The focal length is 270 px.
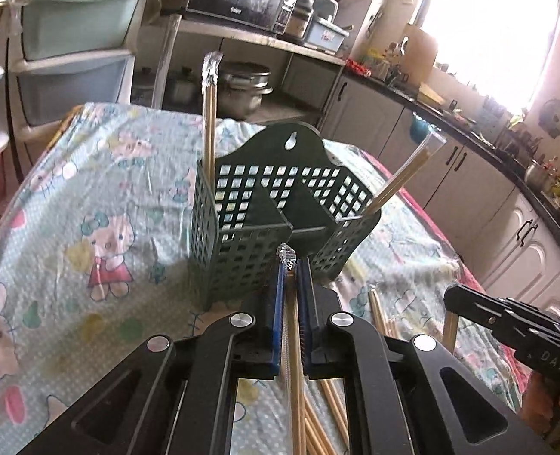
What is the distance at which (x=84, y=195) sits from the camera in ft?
0.913

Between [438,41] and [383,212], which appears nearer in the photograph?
[383,212]

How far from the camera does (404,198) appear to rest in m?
0.578

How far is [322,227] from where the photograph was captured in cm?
23.6

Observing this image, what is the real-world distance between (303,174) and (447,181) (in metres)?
1.398

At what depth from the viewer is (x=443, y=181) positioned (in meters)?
1.309

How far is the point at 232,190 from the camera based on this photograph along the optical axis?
9.82 inches

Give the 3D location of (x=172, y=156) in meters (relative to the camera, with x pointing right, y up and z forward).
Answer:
(-0.181, 0.117, 0.409)

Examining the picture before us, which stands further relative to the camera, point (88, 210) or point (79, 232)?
point (88, 210)

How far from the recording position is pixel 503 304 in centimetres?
12.4

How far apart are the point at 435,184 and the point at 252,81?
1162 millimetres

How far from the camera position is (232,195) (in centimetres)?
25.3

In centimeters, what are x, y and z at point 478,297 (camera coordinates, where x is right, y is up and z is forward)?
(13.0, -4.9, 13.4)

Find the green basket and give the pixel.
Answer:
[281,208]

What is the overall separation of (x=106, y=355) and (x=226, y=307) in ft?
0.419

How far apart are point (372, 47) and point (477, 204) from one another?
1.359 metres

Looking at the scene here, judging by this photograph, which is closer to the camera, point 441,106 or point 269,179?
point 269,179

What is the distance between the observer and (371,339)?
6.9cm
